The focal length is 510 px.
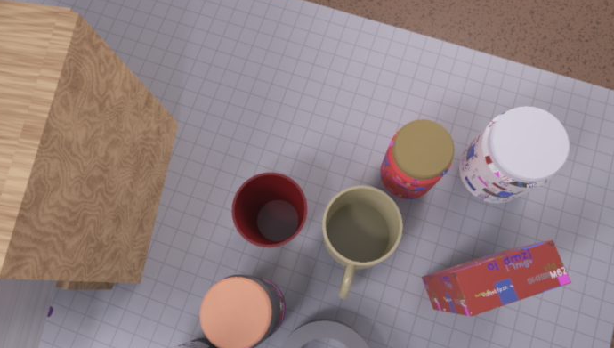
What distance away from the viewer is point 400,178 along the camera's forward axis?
541mm

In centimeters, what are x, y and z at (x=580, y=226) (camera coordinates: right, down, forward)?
(33.1, 6.3, 61.4)

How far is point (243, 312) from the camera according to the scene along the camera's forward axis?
47.0 cm

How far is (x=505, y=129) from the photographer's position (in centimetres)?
51.8

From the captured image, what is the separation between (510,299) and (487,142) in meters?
0.169

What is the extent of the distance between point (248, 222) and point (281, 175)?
79 millimetres

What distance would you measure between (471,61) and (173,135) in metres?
0.403

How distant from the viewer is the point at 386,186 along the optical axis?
2.027 feet

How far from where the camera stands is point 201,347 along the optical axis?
0.538 meters

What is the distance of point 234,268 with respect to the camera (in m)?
0.620

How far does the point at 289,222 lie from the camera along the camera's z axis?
2.053 ft

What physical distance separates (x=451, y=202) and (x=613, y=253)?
0.197 meters

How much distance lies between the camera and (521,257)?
44.7cm

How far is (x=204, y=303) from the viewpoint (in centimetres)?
47.4

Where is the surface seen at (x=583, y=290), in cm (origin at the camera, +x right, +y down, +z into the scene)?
(32.5, 13.7, 59.7)

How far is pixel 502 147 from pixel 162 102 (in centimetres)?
42.8

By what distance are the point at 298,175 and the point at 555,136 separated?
0.973 feet

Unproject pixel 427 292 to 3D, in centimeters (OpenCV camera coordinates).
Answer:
(14.2, 14.0, 60.0)
